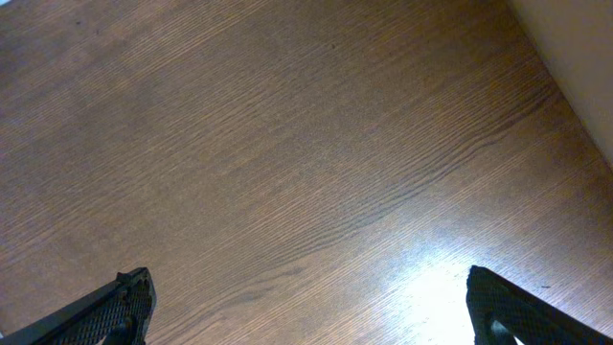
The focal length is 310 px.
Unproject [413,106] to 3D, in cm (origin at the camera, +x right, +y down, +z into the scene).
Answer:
(12.5, -7.4, 35.5)

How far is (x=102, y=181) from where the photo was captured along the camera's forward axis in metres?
0.335

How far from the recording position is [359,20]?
358 mm

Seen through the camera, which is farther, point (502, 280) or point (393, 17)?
point (393, 17)

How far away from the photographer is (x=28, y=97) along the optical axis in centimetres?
33.7

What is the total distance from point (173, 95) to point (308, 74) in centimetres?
15.2

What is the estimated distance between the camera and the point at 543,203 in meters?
0.354

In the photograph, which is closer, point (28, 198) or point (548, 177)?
point (28, 198)

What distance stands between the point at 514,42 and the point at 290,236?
0.347 metres

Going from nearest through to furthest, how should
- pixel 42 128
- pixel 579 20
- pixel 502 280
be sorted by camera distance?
pixel 502 280 → pixel 579 20 → pixel 42 128

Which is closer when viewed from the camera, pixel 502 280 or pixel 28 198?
pixel 502 280

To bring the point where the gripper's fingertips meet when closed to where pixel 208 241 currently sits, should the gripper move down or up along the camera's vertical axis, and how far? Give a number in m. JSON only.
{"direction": "down", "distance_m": 0.041}

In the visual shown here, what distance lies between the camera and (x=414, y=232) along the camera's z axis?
1.135ft

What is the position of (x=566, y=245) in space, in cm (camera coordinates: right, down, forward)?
(30.1, 8.5, 35.2)

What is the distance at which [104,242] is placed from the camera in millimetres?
331

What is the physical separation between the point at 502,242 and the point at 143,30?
0.471 m

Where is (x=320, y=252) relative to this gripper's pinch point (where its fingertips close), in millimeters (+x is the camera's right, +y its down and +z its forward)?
(18, 54, 246)

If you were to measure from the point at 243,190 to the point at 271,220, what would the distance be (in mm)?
45

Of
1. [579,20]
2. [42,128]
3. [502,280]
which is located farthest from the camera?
[42,128]

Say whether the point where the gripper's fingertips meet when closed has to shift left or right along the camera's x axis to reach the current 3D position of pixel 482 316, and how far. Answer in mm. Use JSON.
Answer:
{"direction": "right", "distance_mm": 48}

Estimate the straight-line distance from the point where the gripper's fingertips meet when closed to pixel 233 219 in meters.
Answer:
0.256

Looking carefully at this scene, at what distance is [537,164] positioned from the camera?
1.171ft

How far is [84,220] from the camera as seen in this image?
0.332 m

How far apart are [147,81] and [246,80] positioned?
11.0cm

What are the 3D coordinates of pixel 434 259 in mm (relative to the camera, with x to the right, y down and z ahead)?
(146, 98, 345)

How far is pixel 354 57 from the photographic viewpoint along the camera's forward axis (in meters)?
0.356

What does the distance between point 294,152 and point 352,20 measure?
16.8 centimetres
